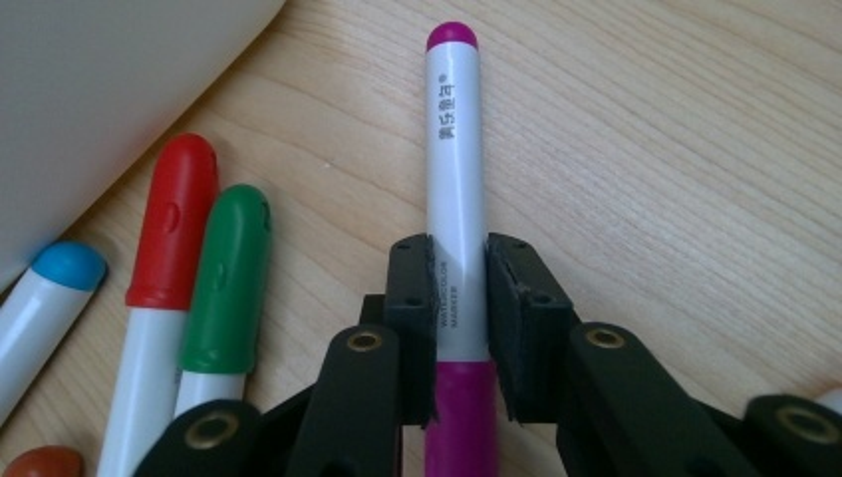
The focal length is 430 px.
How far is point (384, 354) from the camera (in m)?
0.063
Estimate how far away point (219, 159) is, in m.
0.127
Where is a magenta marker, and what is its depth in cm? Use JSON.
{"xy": [463, 432], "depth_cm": 8.0}
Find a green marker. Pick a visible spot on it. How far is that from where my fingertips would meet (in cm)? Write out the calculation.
Where the fingertips would meet: pixel (454, 264), depth ≈ 11.2 cm
Green marker: pixel (227, 305), depth ≈ 10.4 cm
Ahead = object depth - fingertip depth = 10.4 - 11.2 = -0.8 cm
Right of the fingertips ≈ -5.5 cm
Down from the fingertips ≈ 1.0 cm
Straight-line distance = √(ahead² + right² + down²) = √((-0.8)² + (-5.5)² + 1.0²) = 5.6 cm
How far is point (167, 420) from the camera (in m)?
0.104
